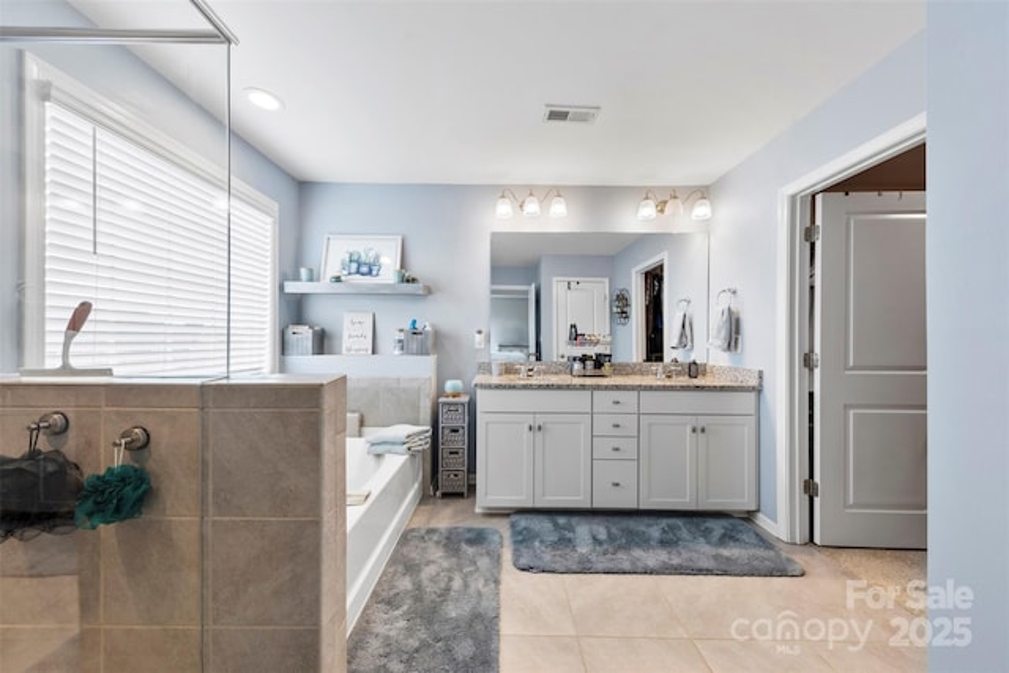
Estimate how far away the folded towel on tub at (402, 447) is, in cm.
279.9
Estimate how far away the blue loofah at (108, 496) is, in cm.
94.2
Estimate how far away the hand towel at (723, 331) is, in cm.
308.4
